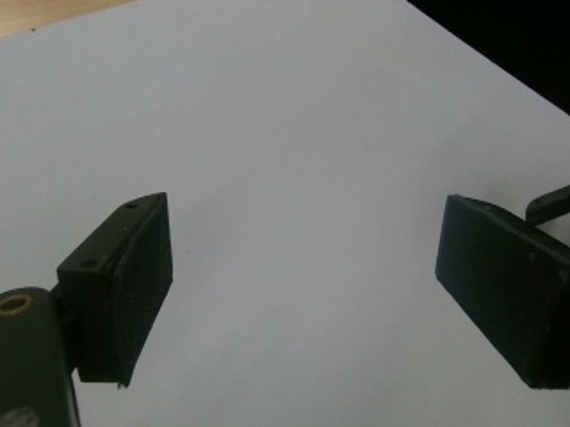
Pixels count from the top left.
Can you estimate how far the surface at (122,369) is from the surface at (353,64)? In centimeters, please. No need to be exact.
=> 36
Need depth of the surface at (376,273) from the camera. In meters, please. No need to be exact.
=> 0.26
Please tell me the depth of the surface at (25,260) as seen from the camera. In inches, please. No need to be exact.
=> 8
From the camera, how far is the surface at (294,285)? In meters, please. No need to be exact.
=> 0.23
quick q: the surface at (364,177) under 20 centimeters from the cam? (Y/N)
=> N
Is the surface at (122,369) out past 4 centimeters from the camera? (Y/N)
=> Y
